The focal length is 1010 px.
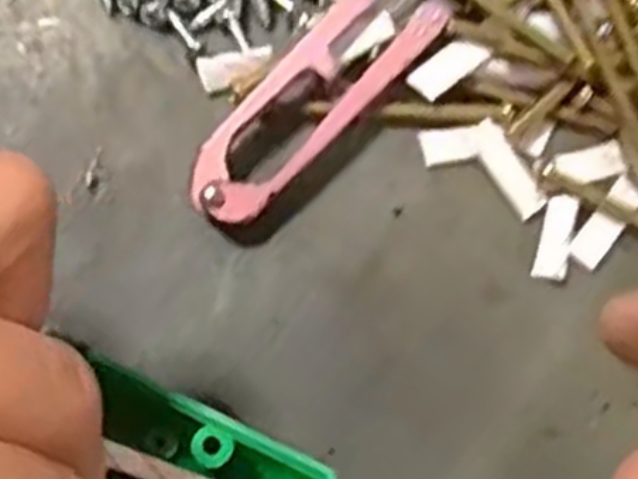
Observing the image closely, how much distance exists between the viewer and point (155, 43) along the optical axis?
0.737 ft

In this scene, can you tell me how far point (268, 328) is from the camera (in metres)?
0.210

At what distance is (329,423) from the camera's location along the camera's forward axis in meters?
0.206

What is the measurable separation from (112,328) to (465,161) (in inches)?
3.30

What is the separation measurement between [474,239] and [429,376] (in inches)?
1.23

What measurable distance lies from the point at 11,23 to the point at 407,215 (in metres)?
0.098

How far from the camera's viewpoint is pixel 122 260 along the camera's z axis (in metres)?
0.213

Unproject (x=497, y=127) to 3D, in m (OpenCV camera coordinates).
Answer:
(0.039, -0.024, 0.221)

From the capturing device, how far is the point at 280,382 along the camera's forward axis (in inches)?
8.15

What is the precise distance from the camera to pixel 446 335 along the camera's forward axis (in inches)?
8.36

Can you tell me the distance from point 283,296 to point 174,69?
0.057 m

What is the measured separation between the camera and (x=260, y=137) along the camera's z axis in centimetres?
22.2

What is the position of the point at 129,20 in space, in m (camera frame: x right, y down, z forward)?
(-0.043, -0.049, 0.224)

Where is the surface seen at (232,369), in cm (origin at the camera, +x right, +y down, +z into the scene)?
(-1.8, 2.7, 20.7)

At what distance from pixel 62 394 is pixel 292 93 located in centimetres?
10.4

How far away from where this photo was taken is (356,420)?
0.678 ft

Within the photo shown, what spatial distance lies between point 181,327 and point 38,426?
7.6 centimetres

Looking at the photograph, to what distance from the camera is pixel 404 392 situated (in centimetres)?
20.9
